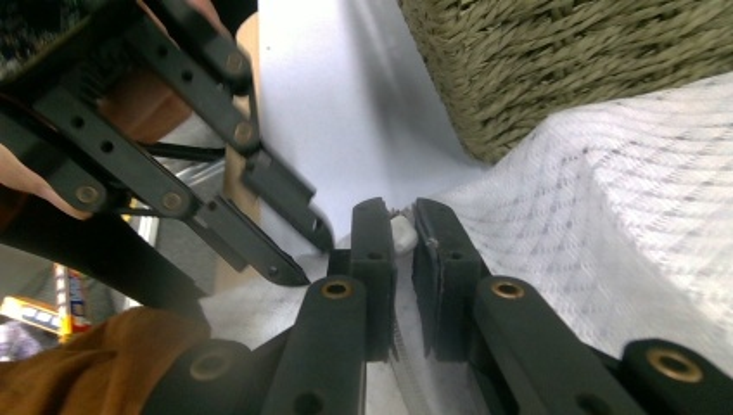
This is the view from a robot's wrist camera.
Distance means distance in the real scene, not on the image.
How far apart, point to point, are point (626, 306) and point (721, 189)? 50 mm
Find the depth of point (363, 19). 219 mm
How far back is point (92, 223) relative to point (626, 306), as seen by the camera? 222 mm
